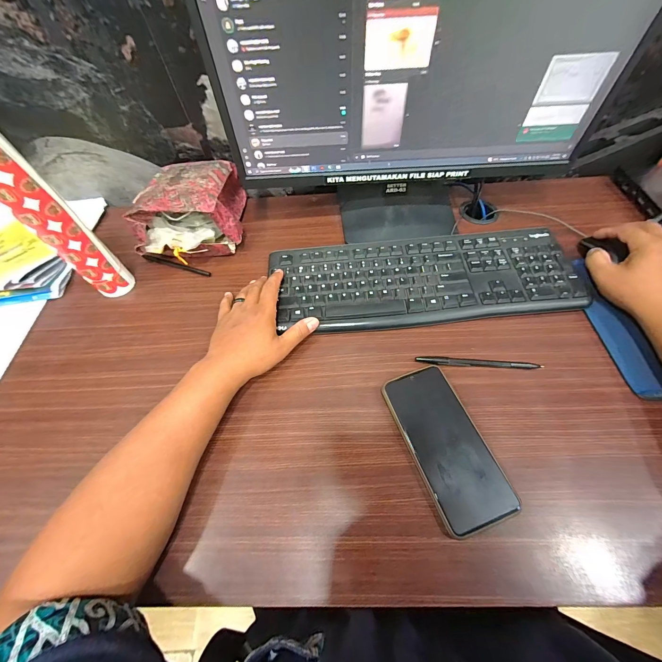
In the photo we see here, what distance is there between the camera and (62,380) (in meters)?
0.394

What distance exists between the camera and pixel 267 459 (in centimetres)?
33.3

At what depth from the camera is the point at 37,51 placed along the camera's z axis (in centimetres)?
40.3

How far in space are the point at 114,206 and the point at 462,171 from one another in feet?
2.168

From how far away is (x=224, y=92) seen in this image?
361 mm

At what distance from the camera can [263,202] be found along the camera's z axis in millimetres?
575

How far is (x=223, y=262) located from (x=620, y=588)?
0.600 m

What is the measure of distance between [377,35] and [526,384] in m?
0.431

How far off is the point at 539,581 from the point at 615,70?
562mm

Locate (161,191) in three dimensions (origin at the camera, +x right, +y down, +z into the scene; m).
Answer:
(-0.259, -0.213, 0.450)

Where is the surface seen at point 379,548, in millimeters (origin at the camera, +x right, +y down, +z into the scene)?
(47, 210, 284)

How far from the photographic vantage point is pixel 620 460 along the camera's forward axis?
30.9 centimetres

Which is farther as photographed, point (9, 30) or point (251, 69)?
point (9, 30)

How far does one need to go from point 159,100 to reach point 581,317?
69.2 centimetres

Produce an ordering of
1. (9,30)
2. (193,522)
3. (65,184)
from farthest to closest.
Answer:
(65,184)
(9,30)
(193,522)

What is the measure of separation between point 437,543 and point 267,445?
19.9 centimetres

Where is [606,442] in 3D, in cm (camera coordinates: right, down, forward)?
(29.9, 12.0, 31.9)

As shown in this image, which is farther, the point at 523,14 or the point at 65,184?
the point at 65,184

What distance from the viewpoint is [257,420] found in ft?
1.166

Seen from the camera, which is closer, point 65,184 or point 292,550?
point 292,550

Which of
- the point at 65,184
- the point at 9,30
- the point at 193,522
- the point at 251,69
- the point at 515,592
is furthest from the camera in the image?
the point at 65,184

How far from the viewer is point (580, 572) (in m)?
0.266

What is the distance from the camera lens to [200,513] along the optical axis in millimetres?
310
